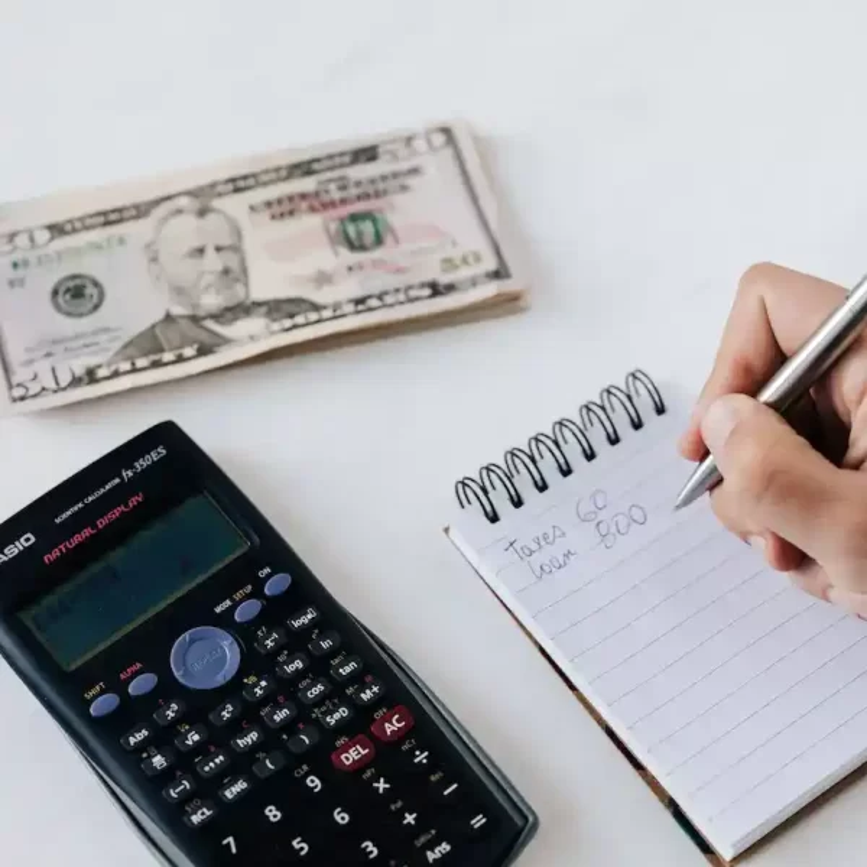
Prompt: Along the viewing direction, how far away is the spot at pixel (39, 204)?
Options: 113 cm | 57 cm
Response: 57 cm

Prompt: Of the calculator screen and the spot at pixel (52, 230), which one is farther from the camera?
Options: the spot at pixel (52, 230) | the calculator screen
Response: the spot at pixel (52, 230)

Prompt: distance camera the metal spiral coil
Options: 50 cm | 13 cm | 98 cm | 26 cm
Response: 50 cm

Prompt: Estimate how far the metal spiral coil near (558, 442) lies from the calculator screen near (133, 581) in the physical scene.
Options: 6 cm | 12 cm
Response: 12 cm

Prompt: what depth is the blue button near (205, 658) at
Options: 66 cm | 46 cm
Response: 46 cm

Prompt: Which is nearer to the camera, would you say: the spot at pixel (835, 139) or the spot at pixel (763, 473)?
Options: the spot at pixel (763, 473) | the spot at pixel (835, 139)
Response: the spot at pixel (763, 473)

